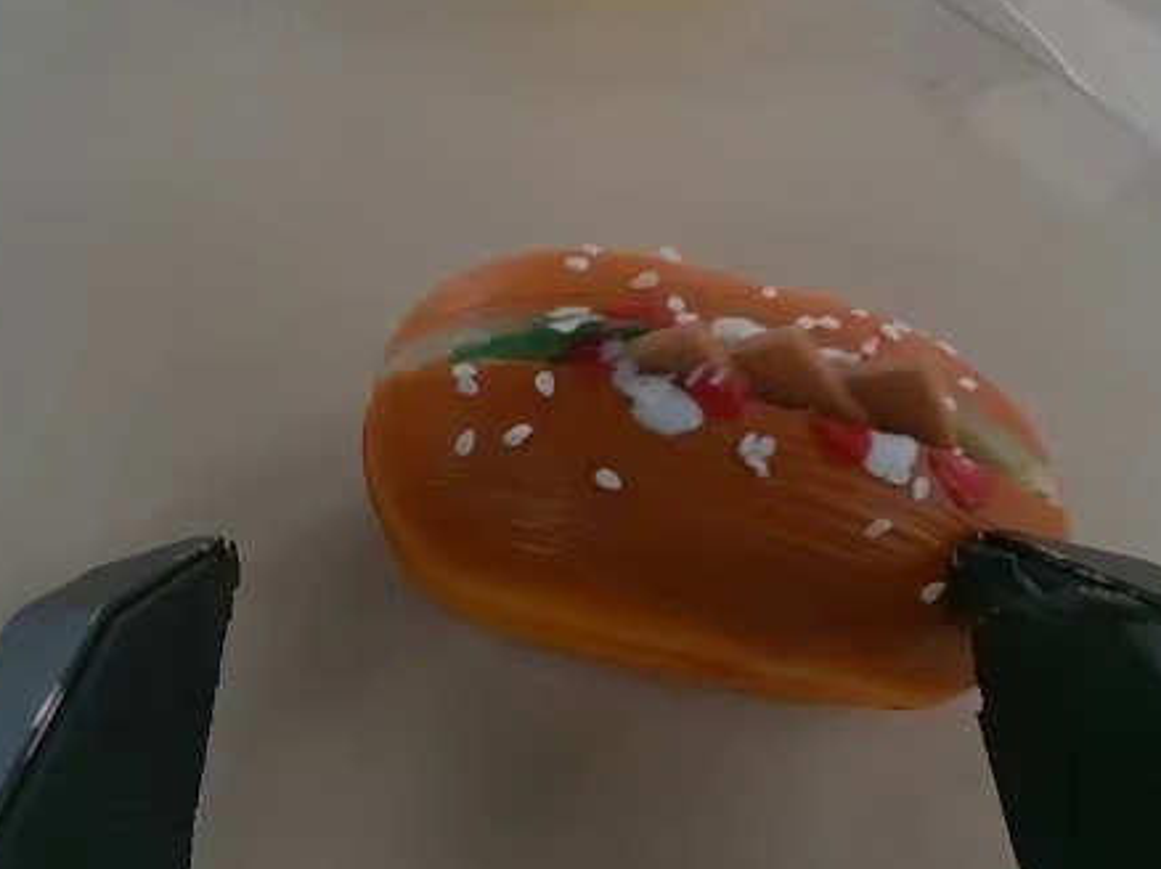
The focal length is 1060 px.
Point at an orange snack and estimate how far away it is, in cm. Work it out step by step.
Position in the image: (738, 520)
Opposite edges: (377, 387), (955, 542)
Apparent size = sqrt((955 - 377)**2 + (542 - 387)**2) = 598 px
True size ~ 6.1 cm
Depth = focal length * true size / apparent size = 1060 * 6.1 / 598 = 10.8 cm
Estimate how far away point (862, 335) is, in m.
0.111
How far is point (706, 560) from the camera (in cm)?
10.2
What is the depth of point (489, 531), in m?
0.107
